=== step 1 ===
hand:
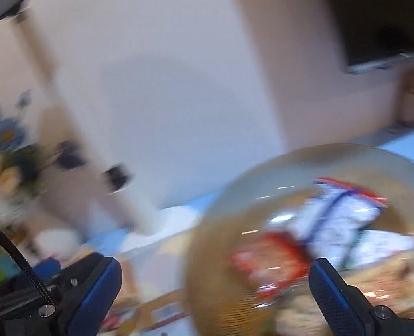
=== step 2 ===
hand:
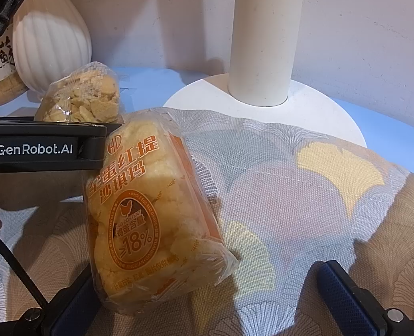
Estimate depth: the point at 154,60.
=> Around 10.3 inches.
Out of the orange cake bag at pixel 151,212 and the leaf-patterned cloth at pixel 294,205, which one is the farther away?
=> The leaf-patterned cloth.
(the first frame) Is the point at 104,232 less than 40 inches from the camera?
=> Yes.
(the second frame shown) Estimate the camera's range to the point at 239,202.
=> Around 4.5 inches.
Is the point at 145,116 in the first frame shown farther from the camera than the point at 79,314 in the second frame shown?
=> Yes.
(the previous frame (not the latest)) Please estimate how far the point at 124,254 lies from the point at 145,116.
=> Around 8.7 inches.
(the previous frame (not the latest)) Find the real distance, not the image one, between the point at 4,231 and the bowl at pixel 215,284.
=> Around 20.5 inches.
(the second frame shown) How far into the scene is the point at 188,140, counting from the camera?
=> Around 5.4 inches.
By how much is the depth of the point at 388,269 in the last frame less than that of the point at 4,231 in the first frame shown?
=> 12.5 inches.
